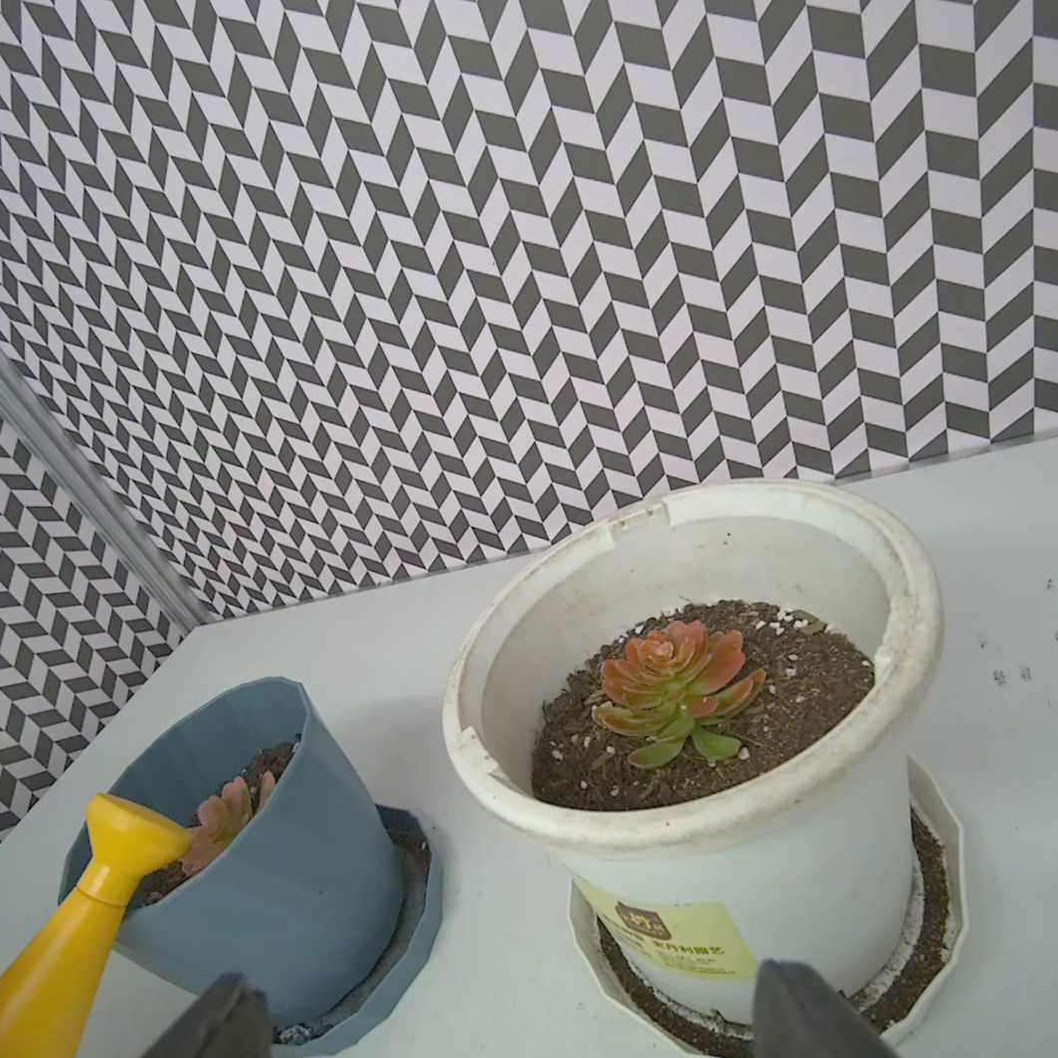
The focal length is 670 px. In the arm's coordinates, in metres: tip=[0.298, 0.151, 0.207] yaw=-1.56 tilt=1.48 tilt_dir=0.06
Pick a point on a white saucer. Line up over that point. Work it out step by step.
White saucer: at (585, 949)
Spot straight below the gripper: below the image
Error right in the image ≈ -0.031 m
Error up in the image ≈ 0.121 m
Image right, in the arm's axes = (cos(yaw), sin(yaw)) = (cos(-1.56), sin(-1.56)) = (0.011, -1.000)
Image up, in the arm's axes = (-sin(yaw), cos(yaw)) = (1.000, 0.011)
Move = error right · image right + error up · image up = -0.031 · (0.011, -1.000) + 0.121 · (1.000, 0.011) = (0.121, 0.032) m
Goal = tip + move = (0.298, 0.151) + (0.121, 0.032) = (0.419, 0.183) m
Length of the move = √(0.121² + 0.032²) = 0.125 m
Lined up before moving (within 0.02 m)? 0.125 ≥ 0.02, so no
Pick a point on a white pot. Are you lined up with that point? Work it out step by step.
White pot: at (761, 863)
Spot straight below the gripper: below the image
Error right in the image ≈ 0.048 m
Error up in the image ≈ 0.068 m
Image right, in the arm's axes = (cos(yaw), sin(yaw)) = (cos(-1.56), sin(-1.56)) = (0.011, -1.000)
Image up, in the arm's axes = (-sin(yaw), cos(yaw)) = (1.000, 0.011)
Move = error right · image right + error up · image up = 0.048 · (0.011, -1.000) + 0.068 · (1.000, 0.011) = (0.069, -0.047) m
Goal = tip + move = (0.298, 0.151) + (0.069, -0.047) = (0.367, 0.104) m
Length of the move = √(0.069² + (-0.047)²) = 0.083 m
Lined up (within 0.02 m)? 0.083 ≥ 0.02, so no
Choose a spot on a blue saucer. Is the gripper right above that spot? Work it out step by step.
Blue saucer: at (424, 946)
Spot straight below the gripper: below the image
Error right in the image ≈ -0.117 m
Error up in the image ≈ 0.149 m
Image right, in the arm's axes = (cos(yaw), sin(yaw)) = (cos(-1.56), sin(-1.56)) = (0.011, -1.000)
Image up, in the arm's axes = (-sin(yaw), cos(yaw)) = (1.000, 0.011)
Move = error right · image right + error up · image up = -0.117 · (0.011, -1.000) + 0.149 · (1.000, 0.011) = (0.148, 0.119) m
Goal = tip + move = (0.298, 0.151) + (0.148, 0.119) = (0.446, 0.270) m
Length of the move = √(0.148² + 0.119²) = 0.190 m
Lined up (within 0.02 m)? 0.190 ≥ 0.02, so no
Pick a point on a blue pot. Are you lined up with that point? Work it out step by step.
Blue pot: at (272, 892)
Spot straight below the gripper: below the image
Error right in the image ≈ -0.144 m
Error up in the image ≈ 0.128 m
Image right, in the arm's axes = (cos(yaw), sin(yaw)) = (cos(-1.56), sin(-1.56)) = (0.011, -1.000)
Image up, in the arm's axes = (-sin(yaw), cos(yaw)) = (1.000, 0.011)
Move = error right · image right + error up · image up = -0.144 · (0.011, -1.000) + 0.128 · (1.000, 0.011) = (0.126, 0.145) m
Goal = tip + move = (0.298, 0.151) + (0.126, 0.145) = (0.424, 0.296) m
Length of the move = √(0.126² + 0.145²) = 0.192 m
Lined up (within 0.02 m)? 0.192 ≥ 0.02, so no
